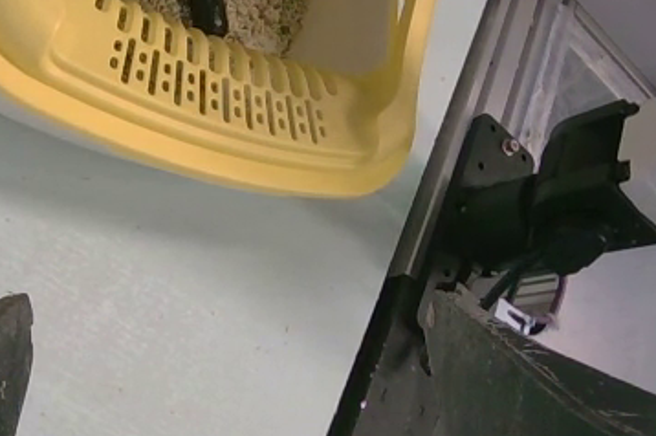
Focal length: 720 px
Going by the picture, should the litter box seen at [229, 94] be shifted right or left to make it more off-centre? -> Left
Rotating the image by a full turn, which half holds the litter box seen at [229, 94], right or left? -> Left
